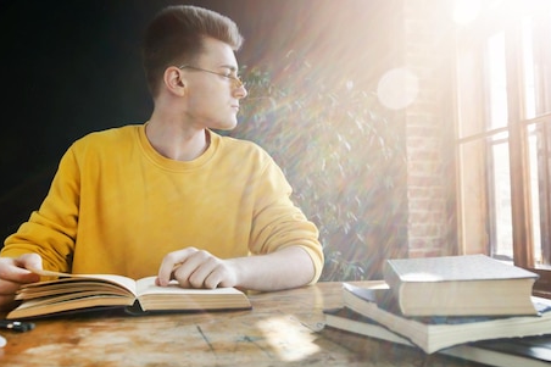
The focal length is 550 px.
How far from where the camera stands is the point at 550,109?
2707mm

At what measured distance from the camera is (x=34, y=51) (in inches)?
111

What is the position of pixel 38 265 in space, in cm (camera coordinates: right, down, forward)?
(-47, 16, 112)

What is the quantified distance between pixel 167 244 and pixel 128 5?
168 centimetres

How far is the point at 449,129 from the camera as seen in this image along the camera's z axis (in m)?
3.56

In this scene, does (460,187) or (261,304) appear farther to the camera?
(460,187)

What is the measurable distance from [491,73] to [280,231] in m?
2.27

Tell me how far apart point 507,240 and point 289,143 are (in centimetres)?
138

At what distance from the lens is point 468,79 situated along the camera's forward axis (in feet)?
11.4

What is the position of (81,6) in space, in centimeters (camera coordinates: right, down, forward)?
(-100, -91, 290)

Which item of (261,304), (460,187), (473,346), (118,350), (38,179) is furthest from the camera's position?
(460,187)

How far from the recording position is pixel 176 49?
7.10ft

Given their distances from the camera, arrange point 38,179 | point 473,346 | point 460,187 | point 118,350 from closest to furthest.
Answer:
1. point 473,346
2. point 118,350
3. point 38,179
4. point 460,187

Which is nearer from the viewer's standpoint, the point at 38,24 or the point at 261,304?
the point at 261,304

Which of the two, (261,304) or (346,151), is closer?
(261,304)

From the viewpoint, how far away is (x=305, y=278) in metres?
1.41

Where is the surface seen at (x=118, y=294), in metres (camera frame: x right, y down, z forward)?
(-0.27, 0.19, 0.98)

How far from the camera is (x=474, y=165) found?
3402 millimetres

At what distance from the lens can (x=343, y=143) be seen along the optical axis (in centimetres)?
311

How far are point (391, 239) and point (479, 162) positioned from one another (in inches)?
29.0

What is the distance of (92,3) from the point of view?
2.92 metres

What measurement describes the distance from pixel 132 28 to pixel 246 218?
158 centimetres

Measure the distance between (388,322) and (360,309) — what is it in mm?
93
